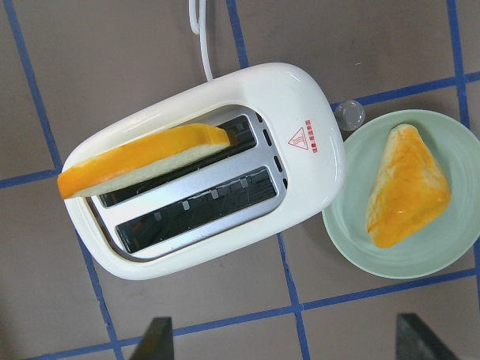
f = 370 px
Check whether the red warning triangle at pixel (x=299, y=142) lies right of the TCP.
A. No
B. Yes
B. Yes

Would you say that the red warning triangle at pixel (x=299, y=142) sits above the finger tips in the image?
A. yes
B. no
A. yes

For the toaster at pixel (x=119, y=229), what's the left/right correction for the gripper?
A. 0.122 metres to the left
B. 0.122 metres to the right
A. 0.122 metres to the left

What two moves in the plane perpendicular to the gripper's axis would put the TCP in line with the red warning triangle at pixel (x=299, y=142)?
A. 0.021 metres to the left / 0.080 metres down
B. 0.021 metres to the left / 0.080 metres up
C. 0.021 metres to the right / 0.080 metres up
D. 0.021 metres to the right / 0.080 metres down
C. 0.021 metres to the right / 0.080 metres up

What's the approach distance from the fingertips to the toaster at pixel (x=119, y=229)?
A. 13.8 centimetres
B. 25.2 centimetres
A. 13.8 centimetres

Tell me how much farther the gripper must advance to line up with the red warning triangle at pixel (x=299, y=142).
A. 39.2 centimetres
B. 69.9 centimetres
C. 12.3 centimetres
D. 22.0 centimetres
C. 12.3 centimetres

